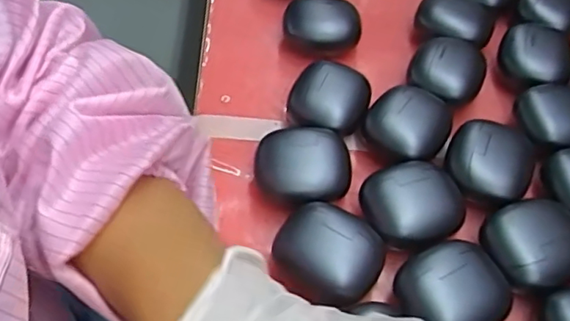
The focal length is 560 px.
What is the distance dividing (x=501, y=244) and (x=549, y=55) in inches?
6.46

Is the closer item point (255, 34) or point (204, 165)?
point (204, 165)

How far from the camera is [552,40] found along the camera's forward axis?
15.76 inches

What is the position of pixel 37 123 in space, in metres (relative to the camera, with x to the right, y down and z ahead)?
(-0.109, -0.016, 0.246)

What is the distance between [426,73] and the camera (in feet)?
1.24

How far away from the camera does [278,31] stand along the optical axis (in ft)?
1.45

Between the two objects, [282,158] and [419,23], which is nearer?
[282,158]

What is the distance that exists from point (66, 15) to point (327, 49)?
18.8cm

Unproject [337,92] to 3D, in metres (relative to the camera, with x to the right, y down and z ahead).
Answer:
(0.034, -0.044, 0.364)

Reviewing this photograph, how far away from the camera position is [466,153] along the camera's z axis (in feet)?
1.12

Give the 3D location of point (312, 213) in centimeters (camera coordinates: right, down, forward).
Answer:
(1.5, 2.9, 30.9)

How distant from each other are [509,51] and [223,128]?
0.21 m

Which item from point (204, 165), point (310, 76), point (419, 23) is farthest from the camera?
point (419, 23)

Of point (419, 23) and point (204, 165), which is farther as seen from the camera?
point (419, 23)

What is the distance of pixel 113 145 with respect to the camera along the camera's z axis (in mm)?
253

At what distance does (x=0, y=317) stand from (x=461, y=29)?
351 mm

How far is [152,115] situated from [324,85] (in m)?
0.13

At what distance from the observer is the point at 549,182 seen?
348mm

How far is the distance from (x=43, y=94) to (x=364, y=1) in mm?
319

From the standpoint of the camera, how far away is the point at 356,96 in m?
0.37

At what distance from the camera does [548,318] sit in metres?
0.29

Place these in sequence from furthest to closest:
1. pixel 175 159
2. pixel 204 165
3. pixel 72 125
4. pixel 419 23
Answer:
pixel 419 23 → pixel 204 165 → pixel 175 159 → pixel 72 125

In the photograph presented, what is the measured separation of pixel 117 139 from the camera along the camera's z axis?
0.25 metres
